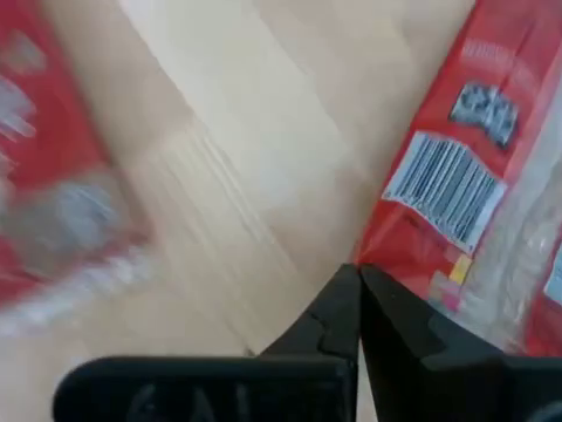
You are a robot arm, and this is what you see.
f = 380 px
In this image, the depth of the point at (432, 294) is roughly 11.5 cm.
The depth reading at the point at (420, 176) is 11.8 cm.
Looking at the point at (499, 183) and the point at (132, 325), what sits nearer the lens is the point at (499, 183).
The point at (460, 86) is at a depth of 12.6 cm.
